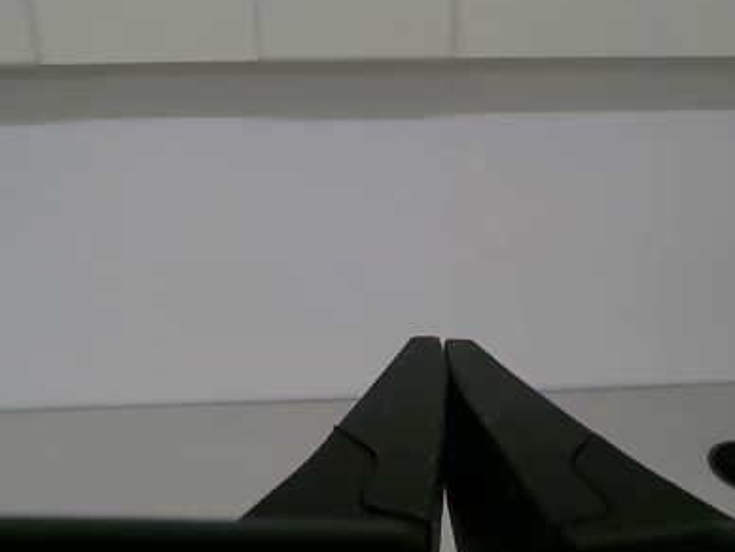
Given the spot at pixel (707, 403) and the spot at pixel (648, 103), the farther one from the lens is the spot at pixel (707, 403).
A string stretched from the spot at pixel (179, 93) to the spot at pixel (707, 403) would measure 51 centimetres.
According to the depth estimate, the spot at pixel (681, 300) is 63 centimetres from the camera.
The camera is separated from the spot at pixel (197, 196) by 56 centimetres.
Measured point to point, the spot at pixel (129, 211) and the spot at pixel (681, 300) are 46 centimetres apart.
